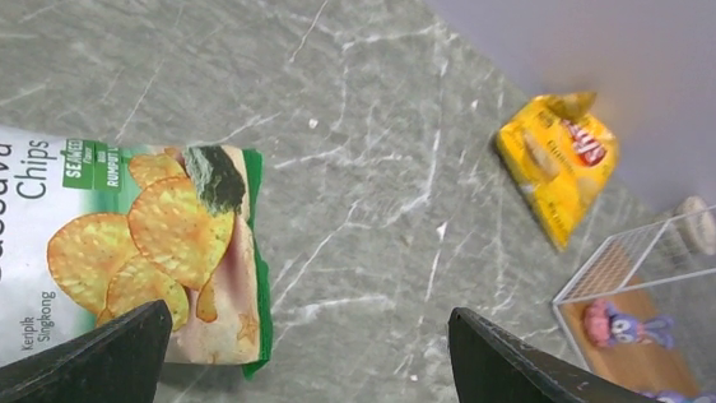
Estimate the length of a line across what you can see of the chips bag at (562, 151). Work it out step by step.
True size ≈ 15.7 cm
Opposite edges: (531, 99), (593, 201)
Apparent size = √((593 - 531)² + (201 - 99)²) = 119 px
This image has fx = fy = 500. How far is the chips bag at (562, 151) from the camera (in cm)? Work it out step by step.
Depth = focal length · true size / apparent size = 500 · 15.7 / 119 = 66.0 cm
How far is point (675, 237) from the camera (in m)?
0.755
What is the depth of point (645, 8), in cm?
56.7
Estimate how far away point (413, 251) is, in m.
0.503
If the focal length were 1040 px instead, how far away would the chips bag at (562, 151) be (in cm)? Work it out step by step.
Depth = focal length · true size / apparent size = 1040 · 15.7 / 119 = 137.2 cm
